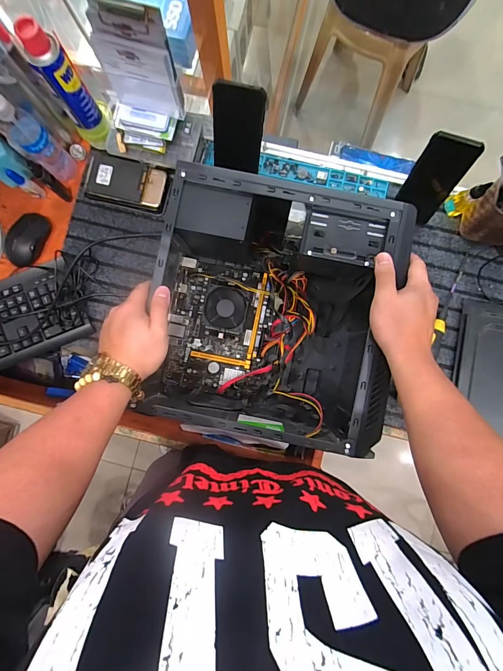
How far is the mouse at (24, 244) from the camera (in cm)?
63.1
